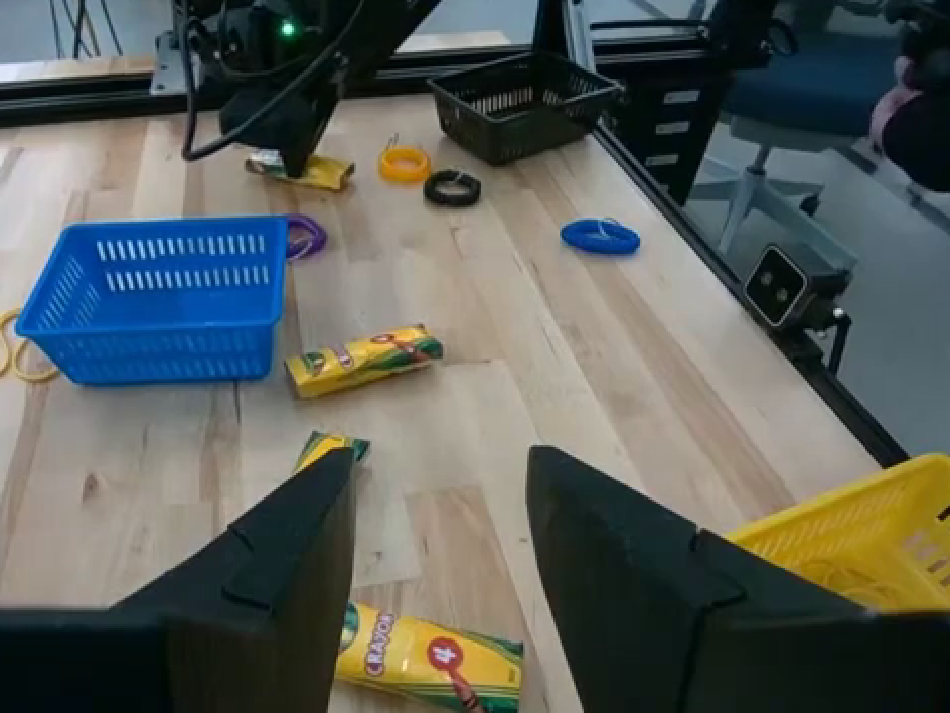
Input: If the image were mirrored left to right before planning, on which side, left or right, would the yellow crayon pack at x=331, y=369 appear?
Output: right
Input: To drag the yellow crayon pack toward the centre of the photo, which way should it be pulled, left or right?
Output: right
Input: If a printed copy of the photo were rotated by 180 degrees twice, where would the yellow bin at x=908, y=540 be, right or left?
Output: right
